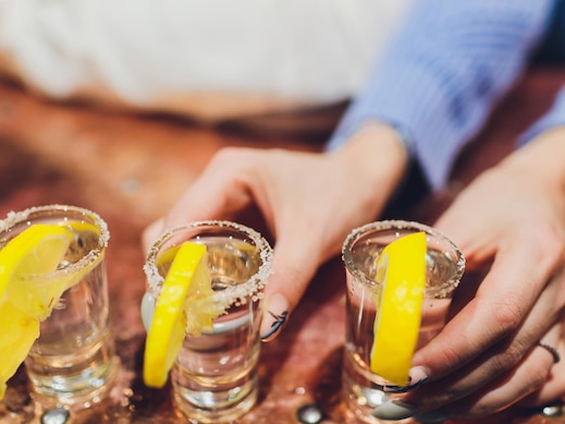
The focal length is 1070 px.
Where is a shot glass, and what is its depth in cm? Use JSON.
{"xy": [231, 334], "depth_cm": 35.9}
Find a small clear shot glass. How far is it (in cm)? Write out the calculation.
Location: (368, 294)
Edges: (351, 414), (416, 222)
Size in pixels = sqrt((416 - 351)^2 + (414 - 222)^2) = 203 px
True size ≈ 6.9 cm
Depth = focal length * true size / size in pixels = 1070 * 6.9 / 203 = 36.4 cm
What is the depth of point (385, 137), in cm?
48.9
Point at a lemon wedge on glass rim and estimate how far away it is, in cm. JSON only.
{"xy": [14, 303], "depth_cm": 33.8}
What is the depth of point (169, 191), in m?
0.501
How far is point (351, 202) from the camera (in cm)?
42.7
